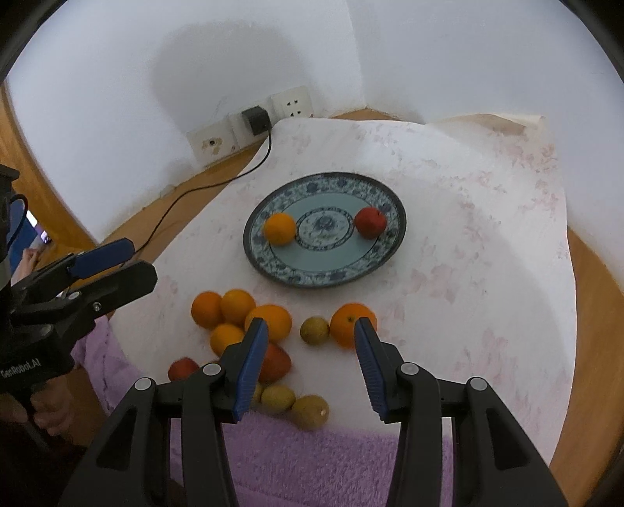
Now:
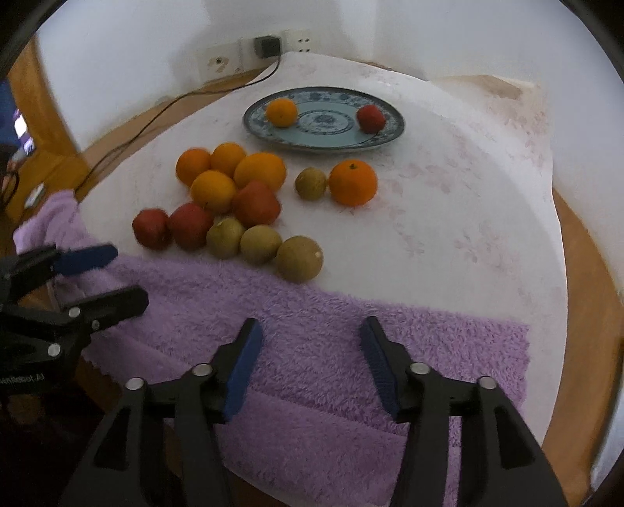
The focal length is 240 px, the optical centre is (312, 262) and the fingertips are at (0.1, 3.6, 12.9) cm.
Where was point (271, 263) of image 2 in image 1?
[288, 412]
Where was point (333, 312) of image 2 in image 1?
[337, 446]
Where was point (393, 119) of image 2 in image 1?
[394, 211]
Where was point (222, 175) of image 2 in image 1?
[235, 331]
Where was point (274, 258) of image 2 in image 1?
[290, 410]
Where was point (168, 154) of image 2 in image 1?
[181, 277]
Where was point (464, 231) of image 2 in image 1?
[465, 349]
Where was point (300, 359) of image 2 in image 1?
[315, 478]
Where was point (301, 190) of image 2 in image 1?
[306, 340]
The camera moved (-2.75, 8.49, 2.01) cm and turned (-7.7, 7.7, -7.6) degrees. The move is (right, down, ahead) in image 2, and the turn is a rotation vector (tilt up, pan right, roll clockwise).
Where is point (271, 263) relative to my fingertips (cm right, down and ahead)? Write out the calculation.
Same point in image 1: (288, 412)
Lens distortion: too large to triangulate
Depth by eye ≈ 14.1 cm
Right of the camera = (x - centre x) · depth / focal length = (271 - 312) · 14.1 / 240 = -2.4 cm
Down from the camera = (y - centre y) · depth / focal length = (263 - 262) · 14.1 / 240 = 0.1 cm
From the fingertips = (right, down, depth) - fingertips = (-2.4, 0.1, 14.1) - (0.1, 3.6, 12.9) = (-2.5, -3.5, 1.2) cm
Between the fingers? no
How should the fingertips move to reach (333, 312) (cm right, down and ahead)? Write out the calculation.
Same point in image 1: (337, 446)
Lens distortion: too large to triangulate
Depth by eye ≈ 12.6 cm
Right of the camera = (x - centre x) · depth / focal length = (333 - 312) · 12.6 / 240 = 1.1 cm
Down from the camera = (y - centre y) · depth / focal length = (312 - 262) · 12.6 / 240 = 2.6 cm
From the fingertips = (right, down, depth) - fingertips = (1.1, 2.6, 12.6) - (0.1, 3.6, 12.9) = (1.0, -1.0, -0.3) cm
Between the fingers? maybe
